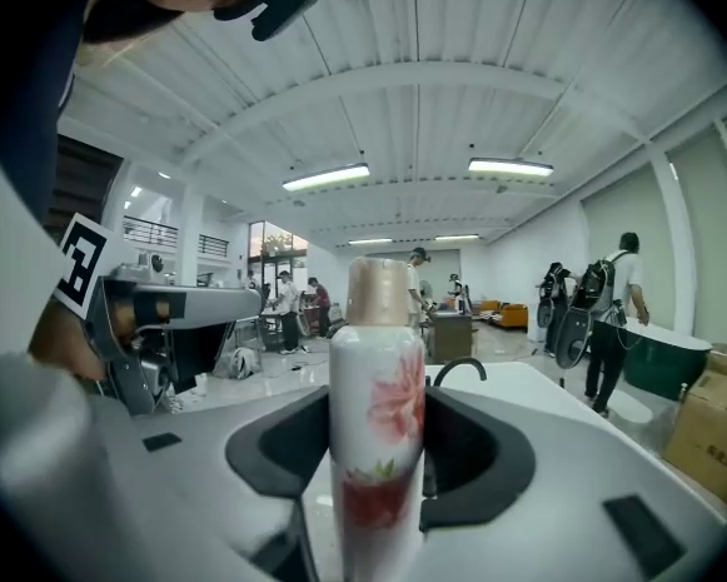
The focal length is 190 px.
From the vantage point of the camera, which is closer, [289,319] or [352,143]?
[352,143]

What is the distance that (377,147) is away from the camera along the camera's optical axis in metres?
2.107

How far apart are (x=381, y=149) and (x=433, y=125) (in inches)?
29.14

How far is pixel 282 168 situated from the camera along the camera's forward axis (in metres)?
2.413

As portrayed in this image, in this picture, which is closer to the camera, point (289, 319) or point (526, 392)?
point (526, 392)

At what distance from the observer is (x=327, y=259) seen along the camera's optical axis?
246.21 inches

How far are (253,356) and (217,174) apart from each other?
2.755 metres

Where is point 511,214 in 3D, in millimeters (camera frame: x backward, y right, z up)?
(-3700, 3595, 1912)

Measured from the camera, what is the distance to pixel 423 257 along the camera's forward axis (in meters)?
2.530

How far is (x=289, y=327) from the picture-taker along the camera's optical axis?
3478 mm

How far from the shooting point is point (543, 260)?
315.4 cm

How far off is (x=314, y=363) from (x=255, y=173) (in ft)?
10.115

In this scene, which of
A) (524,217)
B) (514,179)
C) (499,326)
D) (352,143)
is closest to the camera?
(352,143)

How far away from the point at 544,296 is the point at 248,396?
436.3 centimetres

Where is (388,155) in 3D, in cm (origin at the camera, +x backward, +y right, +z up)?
(-227.0, 31.9, 186.1)

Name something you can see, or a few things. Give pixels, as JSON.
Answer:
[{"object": "white bottle", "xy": [378, 432]}]

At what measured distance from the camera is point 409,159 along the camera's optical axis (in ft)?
7.650

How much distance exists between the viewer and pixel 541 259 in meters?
3.228
